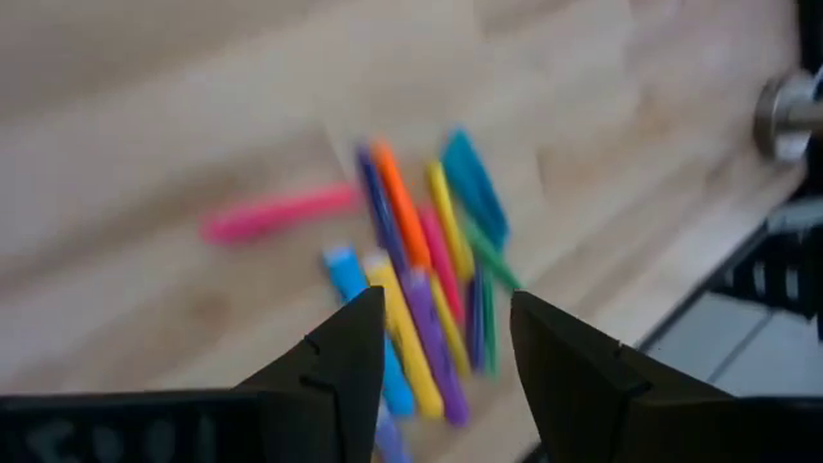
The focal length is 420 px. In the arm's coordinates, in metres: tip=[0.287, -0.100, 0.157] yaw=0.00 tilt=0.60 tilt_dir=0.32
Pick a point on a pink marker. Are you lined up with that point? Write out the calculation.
Pink marker: pixel (432, 230)
Going straight down, the gripper lands at: (290, 231)
Offset right in the image ≈ 0.087 m
Offset up in the image ≈ -0.006 m
Image right, in the arm's axes = (cos(yaw), sin(yaw)) = (cos(0.00), sin(0.00)) = (1.000, 0.000)
Image up, in the arm's axes = (-sin(yaw), cos(yaw)) = (0.000, 1.000)
Move = offset right × image right + offset up × image up = 0.087 × (1.000, 0.000) + (-0.006) × (0.000, 1.000) = (0.087, -0.006) m
Target = tip + move = (0.287, -0.100) + (0.087, -0.006) = (0.374, -0.106) m
Length of the move = √(0.087² + (-0.006)²) = 0.087 m
Lined up (within 0.02 m)? 0.087 ≥ 0.02, so no
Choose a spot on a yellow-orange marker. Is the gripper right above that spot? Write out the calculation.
Yellow-orange marker: pixel (455, 239)
Going straight down, the gripper lands at: (290, 231)
Offset right in the image ≈ 0.105 m
Offset up in the image ≈ -0.013 m
Image right, in the arm's axes = (cos(yaw), sin(yaw)) = (cos(0.00), sin(0.00)) = (1.000, 0.000)
Image up, in the arm's axes = (-sin(yaw), cos(yaw)) = (0.000, 1.000)
Move = offset right × image right + offset up × image up = 0.105 × (1.000, 0.000) + (-0.013) × (0.000, 1.000) = (0.105, -0.013) m
Target = tip + move = (0.287, -0.100) + (0.105, -0.013) = (0.392, -0.113) m
Length of the move = √(0.105² + (-0.013)²) = 0.106 m
Lined up (within 0.02 m)? 0.106 ≥ 0.02, so no
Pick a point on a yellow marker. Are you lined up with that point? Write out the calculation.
Yellow marker: pixel (378, 269)
Going straight down, the gripper lands at: (290, 231)
Offset right in the image ≈ 0.046 m
Offset up in the image ≈ -0.025 m
Image right, in the arm's axes = (cos(yaw), sin(yaw)) = (cos(0.00), sin(0.00)) = (1.000, 0.000)
Image up, in the arm's axes = (-sin(yaw), cos(yaw)) = (0.000, 1.000)
Move = offset right × image right + offset up × image up = 0.046 × (1.000, 0.000) + (-0.025) × (0.000, 1.000) = (0.046, -0.025) m
Target = tip + move = (0.287, -0.100) + (0.046, -0.025) = (0.333, -0.125) m
Length of the move = √(0.046² + (-0.025)²) = 0.052 m
Lined up (within 0.02 m)? 0.052 ≥ 0.02, so no
